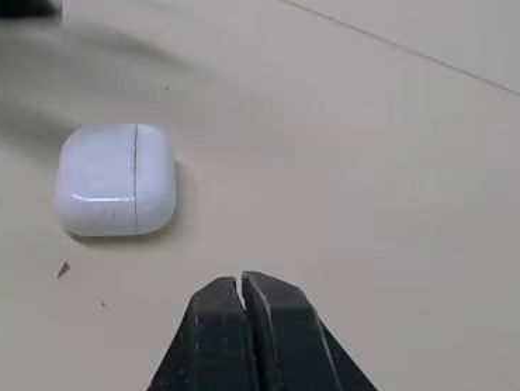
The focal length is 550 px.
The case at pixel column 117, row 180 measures 43 millimeters across.
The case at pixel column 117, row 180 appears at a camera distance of 190 millimeters.
